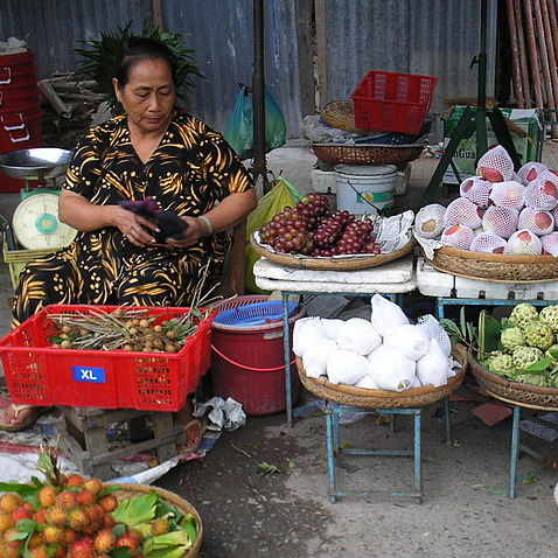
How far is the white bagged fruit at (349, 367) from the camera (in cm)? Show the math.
Opposite edges: (326, 367), (367, 367)
Physical size ≈ 13.9 cm
Apparent size = 367 − 326 = 41 px
Focal length ≈ 840 px
Distance = focal length × physical size / apparent size = 840 × 13.9 / 41 = 284.8 cm
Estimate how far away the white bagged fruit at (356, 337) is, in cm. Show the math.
Opposite edges: (336, 338), (381, 338)
Physical size ≈ 15.4 cm
Apparent size = 381 − 336 = 45 px
Distance = focal length × physical size / apparent size = 840 × 15.4 / 45 = 287.5 cm
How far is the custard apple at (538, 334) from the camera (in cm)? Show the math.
Opposite edges: (523, 335), (553, 335)
Physical size ≈ 10.9 cm
Apparent size = 553 − 523 = 30 px
Distance = focal length × physical size / apparent size = 840 × 10.9 / 30 = 305.2 cm
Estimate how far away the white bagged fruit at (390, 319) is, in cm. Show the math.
Opposite edges: (374, 294), (395, 330)
Physical size ≈ 14.7 cm
Apparent size = √((395 − 374)² + (330 − 294)²) = 42 px
Distance = focal length × physical size / apparent size = 840 × 14.7 / 42 = 294.0 cm
